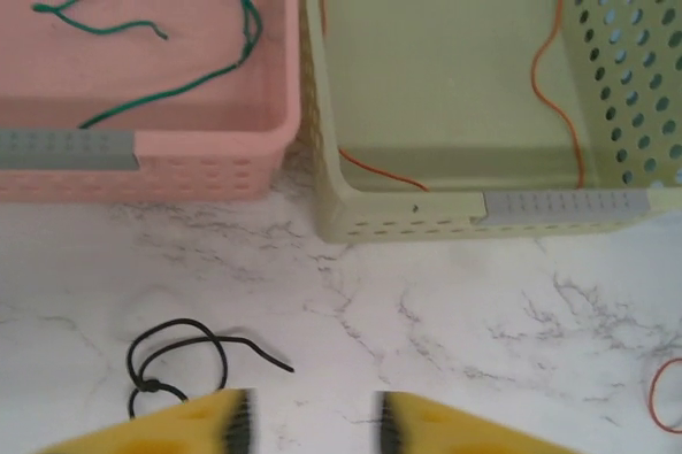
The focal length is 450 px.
Name the horizontal side of the gripper, as seen in the picture, where the pink basket at [212, 174] is.
left

State whether the yellow-green basket at [406, 217] lies to the right or left of the pink basket at [212, 174] as seen in the image.
right

